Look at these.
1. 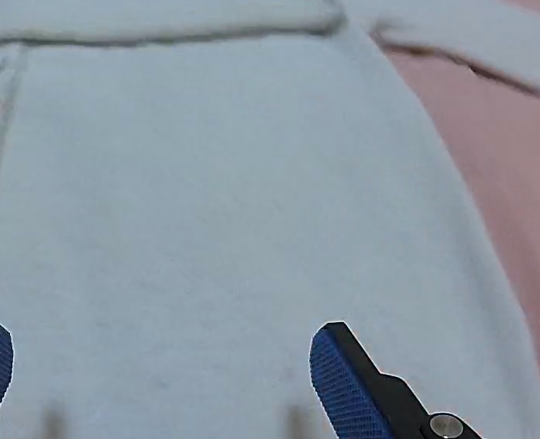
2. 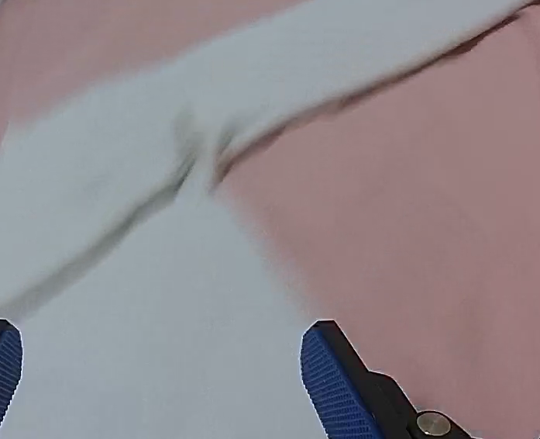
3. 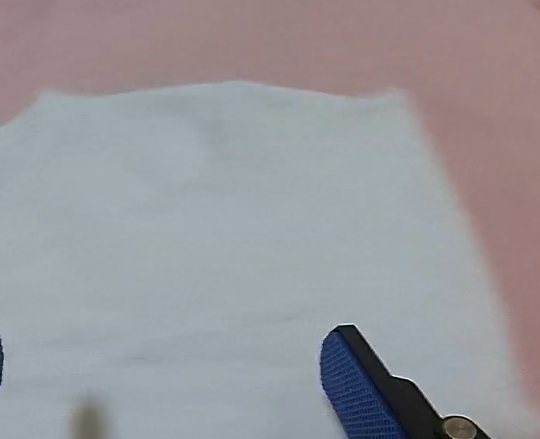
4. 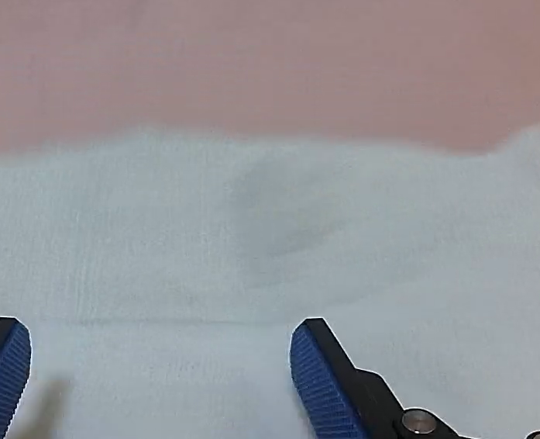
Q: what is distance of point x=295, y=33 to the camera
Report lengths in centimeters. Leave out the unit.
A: 23.0
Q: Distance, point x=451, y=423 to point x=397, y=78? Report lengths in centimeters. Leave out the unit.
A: 15.3
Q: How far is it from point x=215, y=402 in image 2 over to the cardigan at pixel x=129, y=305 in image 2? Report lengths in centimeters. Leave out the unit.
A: 9.2
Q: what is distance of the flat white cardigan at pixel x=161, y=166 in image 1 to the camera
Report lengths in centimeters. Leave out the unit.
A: 22.1
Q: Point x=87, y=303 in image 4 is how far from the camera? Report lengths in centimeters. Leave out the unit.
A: 12.5
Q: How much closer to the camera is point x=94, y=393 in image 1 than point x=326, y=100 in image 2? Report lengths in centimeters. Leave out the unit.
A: 16.6
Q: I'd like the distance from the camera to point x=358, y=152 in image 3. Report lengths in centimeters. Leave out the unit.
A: 21.6
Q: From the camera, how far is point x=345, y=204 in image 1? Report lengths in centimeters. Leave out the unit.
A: 22.5
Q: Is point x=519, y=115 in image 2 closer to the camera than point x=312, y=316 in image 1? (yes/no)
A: no
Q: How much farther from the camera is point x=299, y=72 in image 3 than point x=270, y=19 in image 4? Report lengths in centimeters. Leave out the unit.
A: 3.8
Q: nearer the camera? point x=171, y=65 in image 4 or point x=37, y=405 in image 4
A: point x=37, y=405 in image 4
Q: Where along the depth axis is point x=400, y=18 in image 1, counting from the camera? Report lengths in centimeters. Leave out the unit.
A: 33.4
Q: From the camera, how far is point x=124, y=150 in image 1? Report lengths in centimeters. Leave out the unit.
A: 22.2
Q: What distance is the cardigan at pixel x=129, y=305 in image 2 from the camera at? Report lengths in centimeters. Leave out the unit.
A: 27.5
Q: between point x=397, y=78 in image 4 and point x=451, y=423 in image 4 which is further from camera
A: point x=397, y=78 in image 4
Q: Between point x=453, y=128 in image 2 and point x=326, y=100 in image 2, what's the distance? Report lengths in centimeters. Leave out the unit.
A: 9.4
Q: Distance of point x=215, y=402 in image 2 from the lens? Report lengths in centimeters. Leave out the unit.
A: 21.3
